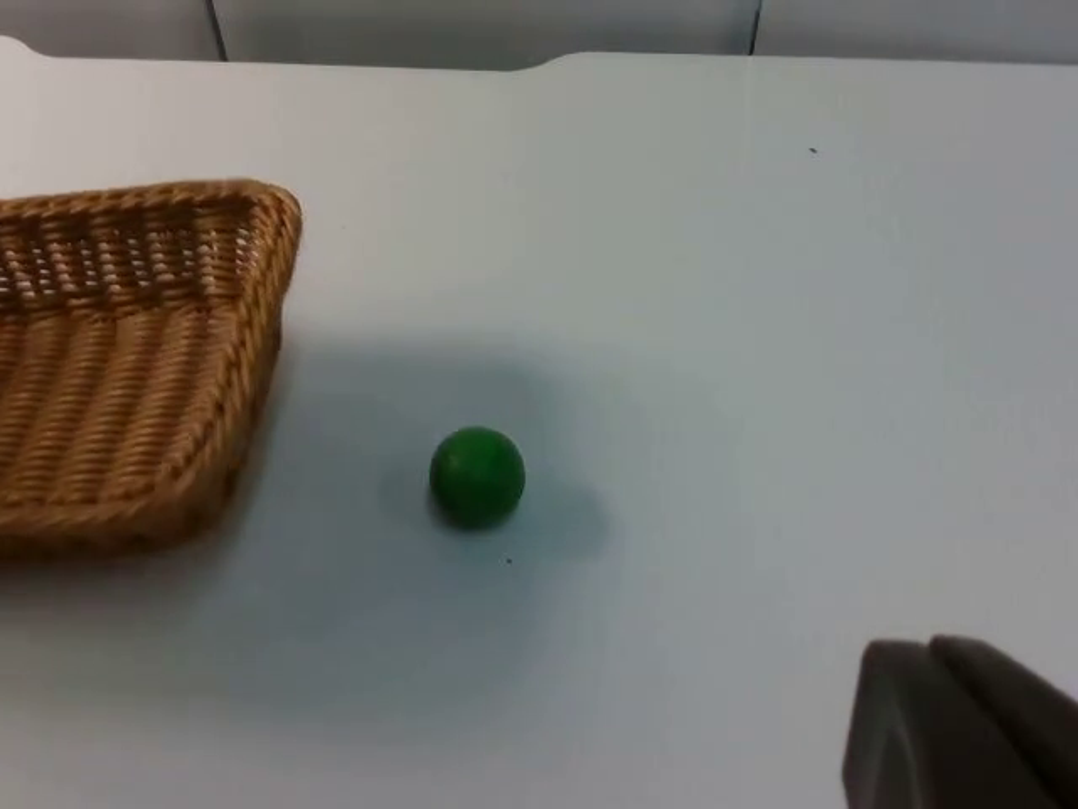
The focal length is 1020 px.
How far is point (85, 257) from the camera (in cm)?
54.2
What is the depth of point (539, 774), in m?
0.397
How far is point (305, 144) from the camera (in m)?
0.681
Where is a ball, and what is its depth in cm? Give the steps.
Location: (475, 474)
Edge pixels: (477, 427), (477, 530)
Size in pixels = 530 - 427 = 103 px
True size ≈ 4.7 cm
Distance from the camera = focal length * true size / size in pixels = 1020 * 4.7 / 103 = 46.5 cm
